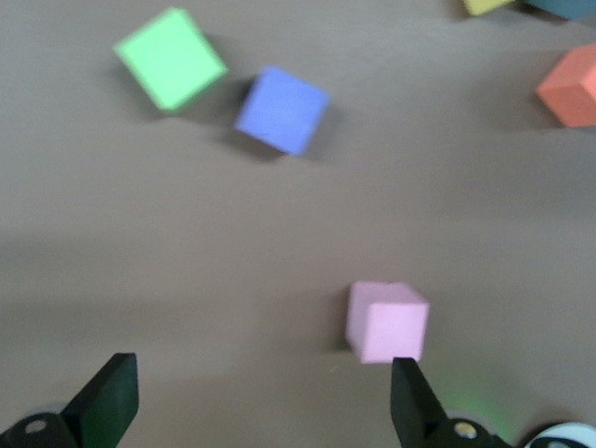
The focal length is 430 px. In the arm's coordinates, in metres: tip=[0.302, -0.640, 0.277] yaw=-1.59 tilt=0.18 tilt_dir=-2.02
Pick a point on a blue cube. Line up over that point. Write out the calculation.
Blue cube: pixel (282, 110)
Where the gripper would land: (237, 233)
Error right in the picture ~ 0.041 m
Error up in the picture ~ 0.117 m
Picture right, in the arm's axes = (cos(yaw), sin(yaw)) = (cos(-1.59), sin(-1.59)) = (-0.019, -1.000)
Picture up, in the arm's axes = (-sin(yaw), cos(yaw)) = (1.000, -0.019)
Move = error right * picture right + error up * picture up = 0.041 * (-0.019, -1.000) + 0.117 * (1.000, -0.019) = (0.116, -0.043) m
Goal = tip + move = (0.302, -0.640) + (0.116, -0.043) = (0.418, -0.683) m
Length of the move = sqrt(0.116**2 + (-0.043)**2) = 0.124 m
Lined up already (within 0.02 m)? 0.124 >= 0.02, so no
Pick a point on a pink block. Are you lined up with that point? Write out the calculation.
Pink block: pixel (386, 322)
Where the gripper would land: (237, 233)
Error right in the picture ~ 0.134 m
Error up in the picture ~ -0.078 m
Picture right, in the arm's axes = (cos(yaw), sin(yaw)) = (cos(-1.59), sin(-1.59)) = (-0.019, -1.000)
Picture up, in the arm's axes = (-sin(yaw), cos(yaw)) = (1.000, -0.019)
Move = error right * picture right + error up * picture up = 0.134 * (-0.019, -1.000) + (-0.078) * (1.000, -0.019) = (-0.081, -0.133) m
Goal = tip + move = (0.302, -0.640) + (-0.081, -0.133) = (0.221, -0.773) m
Length of the move = sqrt((-0.081)**2 + (-0.133)**2) = 0.156 m
Lined up (within 0.02 m)? 0.156 >= 0.02, so no
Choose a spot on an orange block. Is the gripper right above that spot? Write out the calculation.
Orange block: pixel (595, 84)
Where the gripper would land: (237, 233)
Error right in the picture ~ 0.338 m
Error up in the picture ~ 0.140 m
Picture right, in the arm's axes = (cos(yaw), sin(yaw)) = (cos(-1.59), sin(-1.59)) = (-0.019, -1.000)
Picture up, in the arm's axes = (-sin(yaw), cos(yaw)) = (1.000, -0.019)
Move = error right * picture right + error up * picture up = 0.338 * (-0.019, -1.000) + 0.140 * (1.000, -0.019) = (0.134, -0.341) m
Goal = tip + move = (0.302, -0.640) + (0.134, -0.341) = (0.436, -0.981) m
Length of the move = sqrt(0.134**2 + (-0.341)**2) = 0.366 m
Lined up (within 0.02 m)? 0.366 >= 0.02, so no
